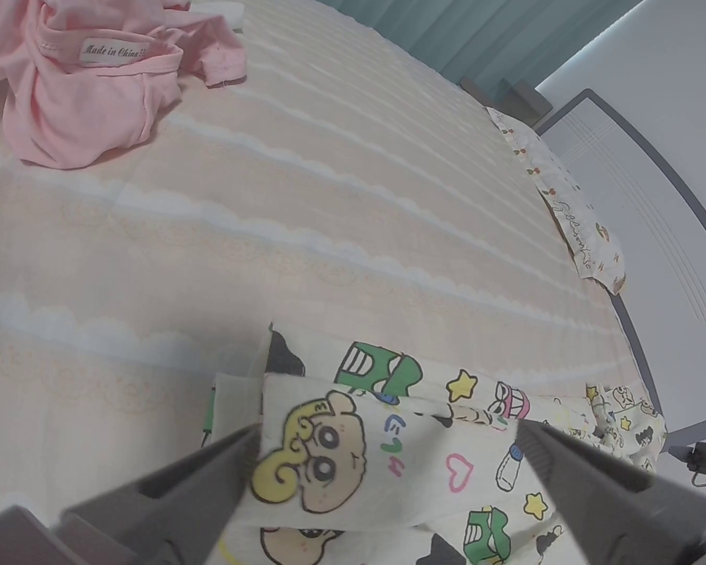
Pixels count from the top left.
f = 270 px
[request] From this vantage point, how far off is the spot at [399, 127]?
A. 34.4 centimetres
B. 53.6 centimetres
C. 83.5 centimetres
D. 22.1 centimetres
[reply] A
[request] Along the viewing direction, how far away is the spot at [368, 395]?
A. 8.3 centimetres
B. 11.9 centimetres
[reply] B
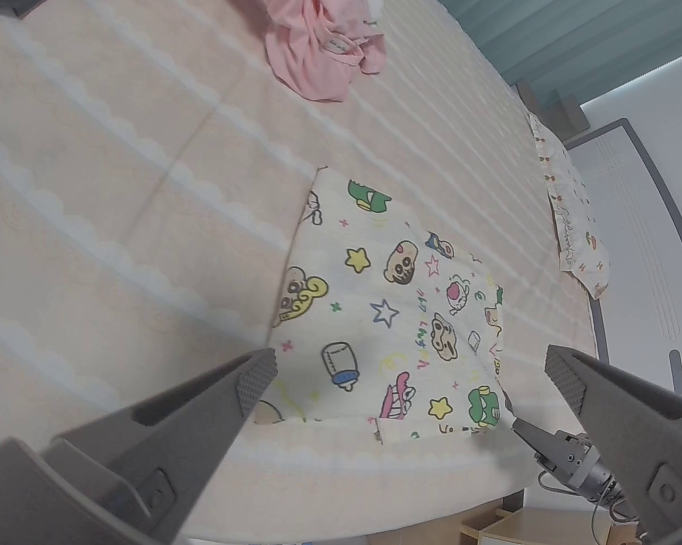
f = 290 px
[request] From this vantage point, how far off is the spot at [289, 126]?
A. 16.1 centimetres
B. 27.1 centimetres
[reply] B
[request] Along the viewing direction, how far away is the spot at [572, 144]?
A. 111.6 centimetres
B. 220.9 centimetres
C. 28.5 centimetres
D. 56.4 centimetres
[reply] A
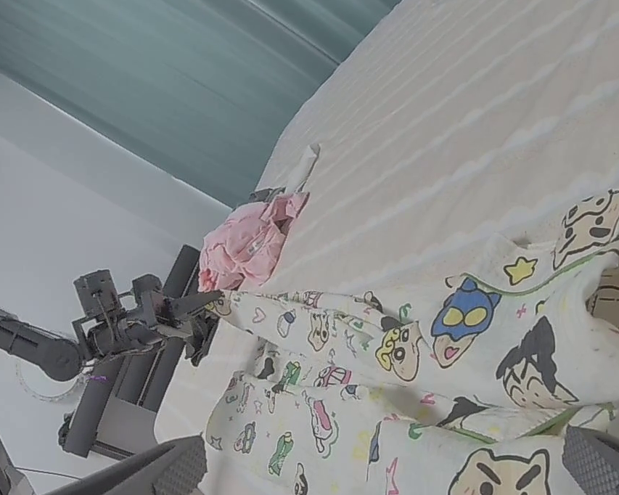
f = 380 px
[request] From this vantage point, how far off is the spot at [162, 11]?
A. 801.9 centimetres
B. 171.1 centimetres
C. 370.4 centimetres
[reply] B
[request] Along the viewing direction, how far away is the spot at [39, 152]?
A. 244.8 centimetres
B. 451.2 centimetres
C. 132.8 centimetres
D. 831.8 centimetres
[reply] A
